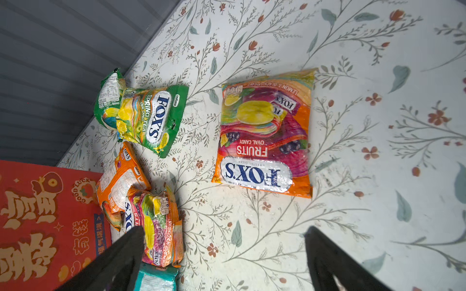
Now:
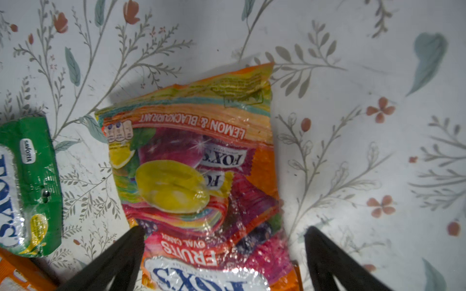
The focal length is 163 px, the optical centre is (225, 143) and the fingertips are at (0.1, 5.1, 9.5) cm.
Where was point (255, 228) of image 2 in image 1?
[292, 141]
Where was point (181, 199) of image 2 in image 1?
[259, 117]
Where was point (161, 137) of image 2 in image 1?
[257, 91]
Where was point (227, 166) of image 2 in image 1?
[285, 106]
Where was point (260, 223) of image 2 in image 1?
[295, 140]
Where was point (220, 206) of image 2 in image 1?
[277, 124]
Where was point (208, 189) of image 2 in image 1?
[273, 113]
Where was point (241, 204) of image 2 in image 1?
[287, 127]
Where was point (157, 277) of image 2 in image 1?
[226, 170]
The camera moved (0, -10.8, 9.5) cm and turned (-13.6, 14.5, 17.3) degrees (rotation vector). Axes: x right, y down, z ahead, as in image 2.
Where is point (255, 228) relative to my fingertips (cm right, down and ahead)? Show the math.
In image 1: (292, 141)
Lens distortion: small
With the camera's turn undone = (292, 141) rotated by (13.6, -14.5, -17.3) degrees = (240, 90)
Parallax in y = 90 - 228 = -138 px
Pixels from centre = 90 - 143 = -53 px
Depth = (focal length * move down - pixels from centre * move ahead) / parallax = (163 * (-10.8) - (-53) * 9.5) / (-138) = (-1760.4 - (-503.5)) / (-138) = -1256.9 / (-138) = 9.1 cm
Right of the camera ≈ 1.7 cm
Down from the camera ≈ 4.5 cm
From the fingertips = (right, down, depth) - fingertips = (1.7, 4.5, 9.1) - (0.1, 5.1, 9.5) = (1.6, -0.6, -0.4) cm
Between the fingers? yes
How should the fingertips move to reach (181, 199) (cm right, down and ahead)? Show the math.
In image 1: (259, 117)
Lens distortion: small
With the camera's turn undone = (259, 117) rotated by (13.6, -14.5, -17.3) degrees = (203, 73)
Parallax in y = 73 - 199 = -126 px
Pixels from centre = 73 - 143 = -70 px
Depth = (focal length * move down - pixels from centre * move ahead) / parallax = (163 * (-10.8) - (-70) * 9.5) / (-126) = (-1760.4 - (-665)) / (-126) = -1095.4 / (-126) = 8.7 cm
Right of the camera ≈ -2.4 cm
Down from the camera ≈ 2.8 cm
From the fingertips = (right, down, depth) - fingertips = (-2.4, 2.8, 8.7) - (0.1, 5.1, 9.5) = (-2.5, -2.3, -0.8) cm
Between the fingers? no
